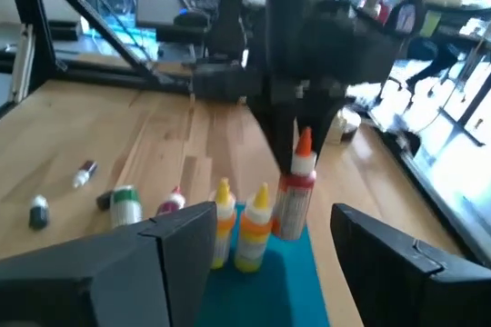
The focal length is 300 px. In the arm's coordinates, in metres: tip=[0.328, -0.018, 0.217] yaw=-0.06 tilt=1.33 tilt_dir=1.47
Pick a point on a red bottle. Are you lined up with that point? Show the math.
Red bottle: pixel (295, 184)
Going straight down, the gripper lands: below the image
Error right in the image ≈ 0.043 m
Error up in the image ≈ 0.135 m
Image right, in the arm's axes = (cos(yaw), sin(yaw)) = (cos(-0.06), sin(-0.06)) = (0.998, -0.060)
Image up, in the arm's axes = (-sin(yaw), cos(yaw)) = (0.060, 0.998)
Move = error right * image right + error up * image up = 0.043 * (0.998, -0.060) + 0.135 * (0.060, 0.998) = (0.051, 0.132) m
Goal = tip + move = (0.328, -0.018) + (0.051, 0.132) = (0.379, 0.114) m
Length of the move = sqrt(0.051^2 + 0.132^2) = 0.142 m
Lined up (within 0.02 m)? 0.142 >= 0.02, so no
